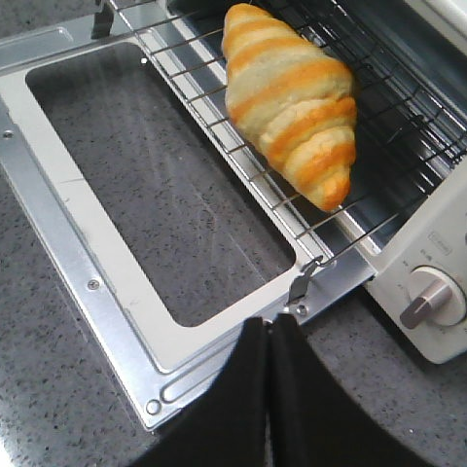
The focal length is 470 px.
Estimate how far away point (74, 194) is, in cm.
29.5
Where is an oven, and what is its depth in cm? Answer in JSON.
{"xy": [455, 226], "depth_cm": 23.3}
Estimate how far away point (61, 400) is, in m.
0.263
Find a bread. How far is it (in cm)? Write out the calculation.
Location: (288, 99)
Opposite edges: (251, 142), (330, 57)
Apparent span = sqrt((330 - 251)^2 + (142 - 57)^2) = 116 px
Real span: about 6.6 cm
Distance from the camera = focal length * real span / apparent span = 470 * 6.6 / 116 = 26.7 cm
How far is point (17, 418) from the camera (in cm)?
25.4
